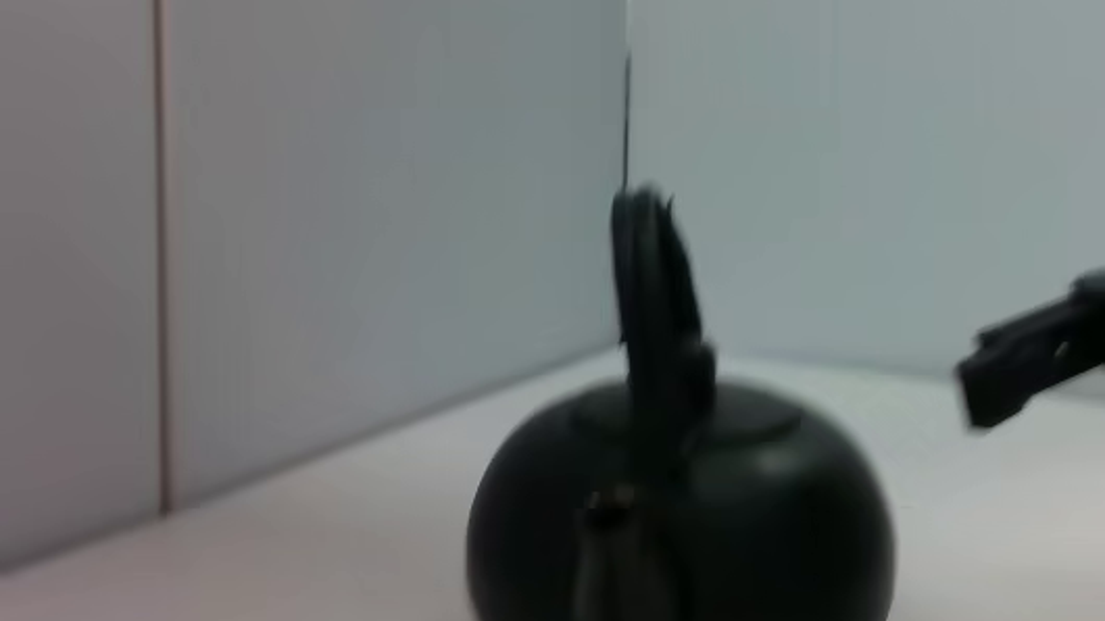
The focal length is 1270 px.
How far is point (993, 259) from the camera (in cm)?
79.7
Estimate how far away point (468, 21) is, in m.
0.72
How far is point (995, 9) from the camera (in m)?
0.78
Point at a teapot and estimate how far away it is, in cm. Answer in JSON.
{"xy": [678, 553], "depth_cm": 34.5}
